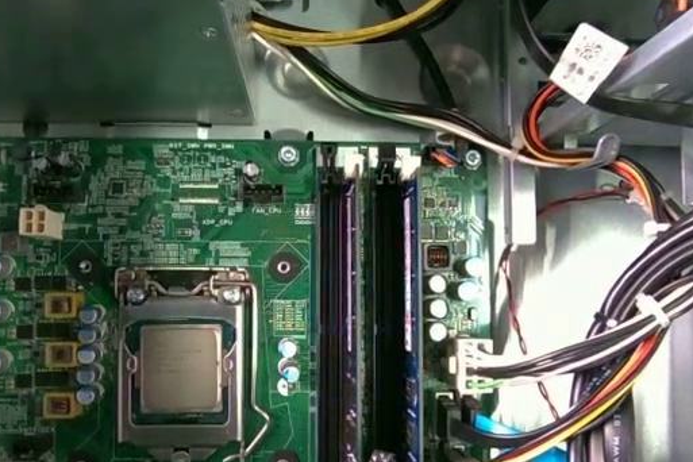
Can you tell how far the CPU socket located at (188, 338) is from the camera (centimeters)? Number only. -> 20
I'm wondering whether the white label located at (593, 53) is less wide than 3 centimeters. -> yes
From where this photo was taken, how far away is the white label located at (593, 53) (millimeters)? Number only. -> 138
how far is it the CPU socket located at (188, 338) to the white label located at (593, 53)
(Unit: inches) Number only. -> 6
